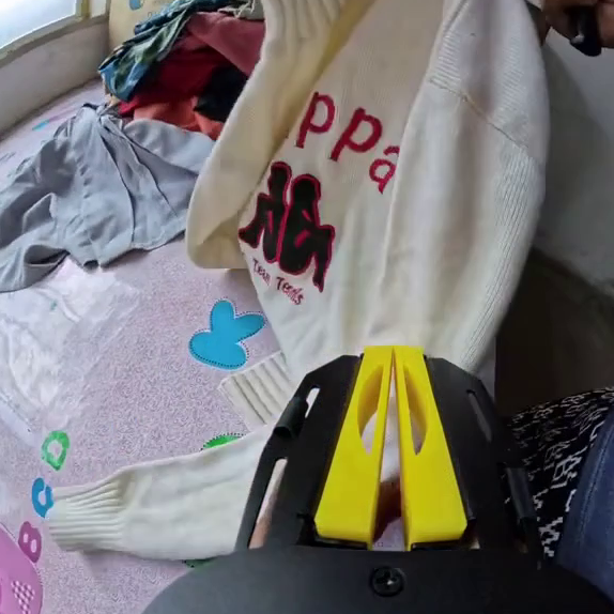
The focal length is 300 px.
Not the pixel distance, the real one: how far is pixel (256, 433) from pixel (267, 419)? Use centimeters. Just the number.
1.9
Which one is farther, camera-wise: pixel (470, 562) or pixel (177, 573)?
pixel (177, 573)
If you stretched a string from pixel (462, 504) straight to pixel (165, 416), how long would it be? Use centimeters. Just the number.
30.2
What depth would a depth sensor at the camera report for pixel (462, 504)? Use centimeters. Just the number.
5.4
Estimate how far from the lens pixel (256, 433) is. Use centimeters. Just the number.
27.1
